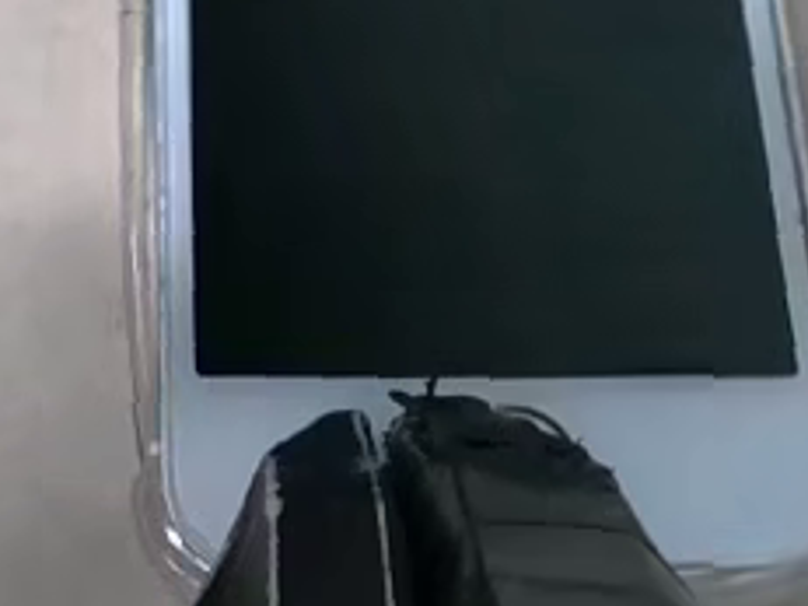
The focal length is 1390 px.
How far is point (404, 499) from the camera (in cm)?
8.0
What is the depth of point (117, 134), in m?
0.122
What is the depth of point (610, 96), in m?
0.120
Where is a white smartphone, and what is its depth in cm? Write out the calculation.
Position in the image: (463, 110)
Opposite edges: (131, 65), (792, 56)
Size in pixels = √((792 − 131)² + (65 − 56)²) = 661 px
Actual size ≈ 5.9 cm
Distance from the camera = focal length × actual size ÷ size in pixels = 1390 × 5.9 ÷ 661 = 12.4 cm
